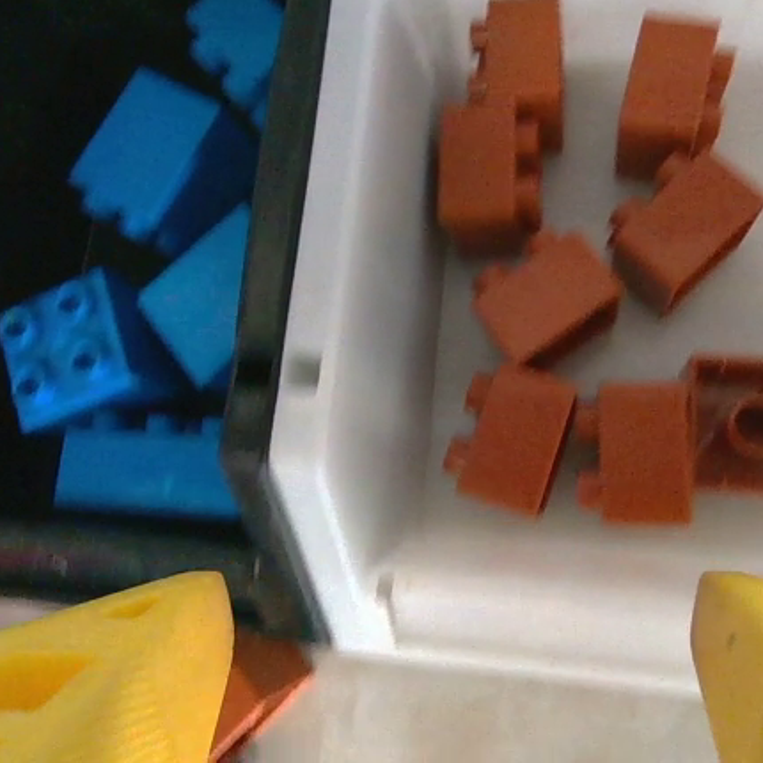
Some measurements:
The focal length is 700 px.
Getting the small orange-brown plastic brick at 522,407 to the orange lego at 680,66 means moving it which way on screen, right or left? right
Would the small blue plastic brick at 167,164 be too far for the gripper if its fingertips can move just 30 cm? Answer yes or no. no
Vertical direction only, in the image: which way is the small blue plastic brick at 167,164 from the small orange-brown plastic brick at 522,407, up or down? up
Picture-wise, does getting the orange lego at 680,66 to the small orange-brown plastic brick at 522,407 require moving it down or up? down
